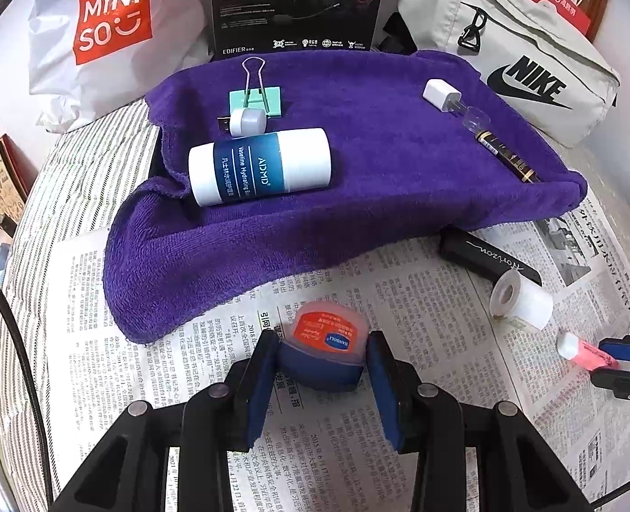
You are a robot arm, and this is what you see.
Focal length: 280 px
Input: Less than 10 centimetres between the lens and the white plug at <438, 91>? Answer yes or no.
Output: No
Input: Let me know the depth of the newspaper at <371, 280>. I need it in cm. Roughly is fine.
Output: Maybe 14 centimetres.
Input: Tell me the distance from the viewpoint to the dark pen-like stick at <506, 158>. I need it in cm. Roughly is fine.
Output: 20 centimetres or so.
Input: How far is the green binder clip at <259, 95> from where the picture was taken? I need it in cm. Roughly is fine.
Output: Maybe 19 centimetres.
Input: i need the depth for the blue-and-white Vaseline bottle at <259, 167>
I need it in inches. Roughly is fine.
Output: I'd say 5 inches.
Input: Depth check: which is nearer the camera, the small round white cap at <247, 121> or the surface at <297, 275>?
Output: Going with the surface at <297, 275>.
